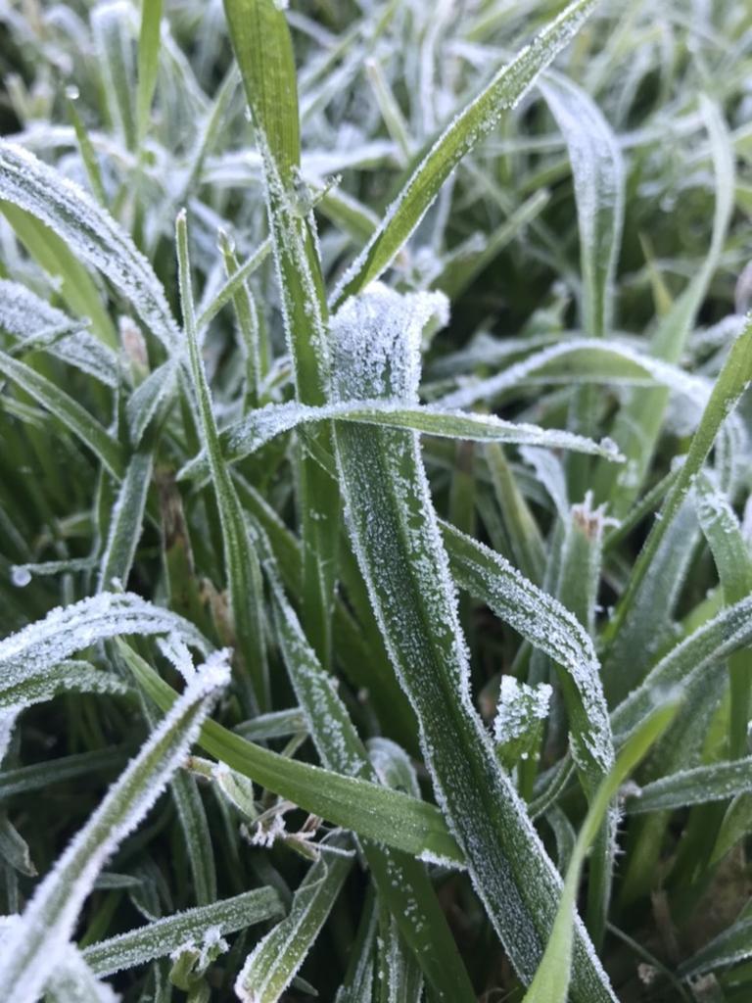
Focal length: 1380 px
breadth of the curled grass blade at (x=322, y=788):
4 millimeters
